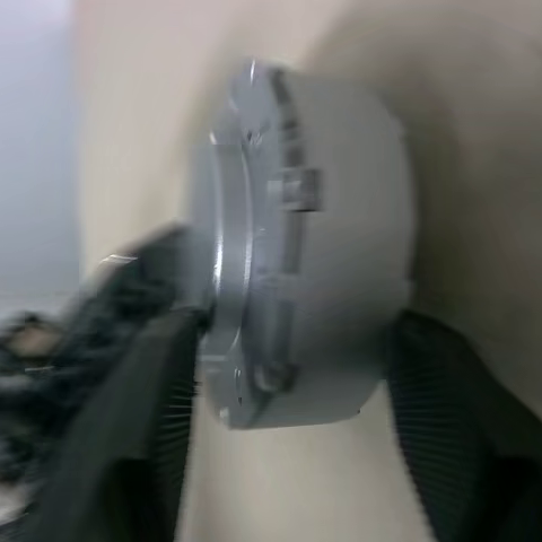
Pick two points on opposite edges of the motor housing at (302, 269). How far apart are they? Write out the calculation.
Actual span ≈ 7.5 cm
Edge pixels: (302, 73), (302, 425)
Span in the image = 425 − 73 = 352 px
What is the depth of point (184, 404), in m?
0.08
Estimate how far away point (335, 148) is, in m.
0.08
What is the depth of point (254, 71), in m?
0.10
